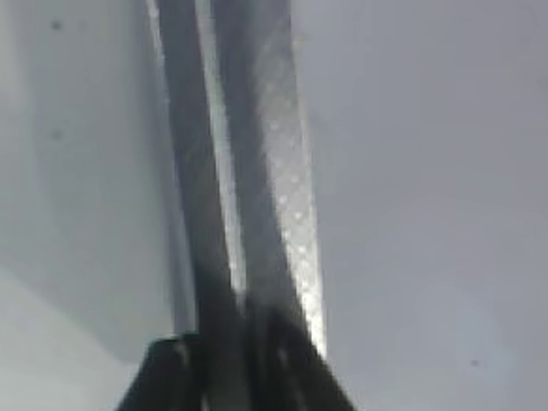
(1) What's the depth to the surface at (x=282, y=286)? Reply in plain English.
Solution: Depth: 12.9 centimetres.
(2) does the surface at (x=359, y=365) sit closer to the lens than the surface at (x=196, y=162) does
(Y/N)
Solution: N
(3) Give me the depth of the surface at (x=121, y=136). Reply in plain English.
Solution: Looks like 12.0 centimetres.
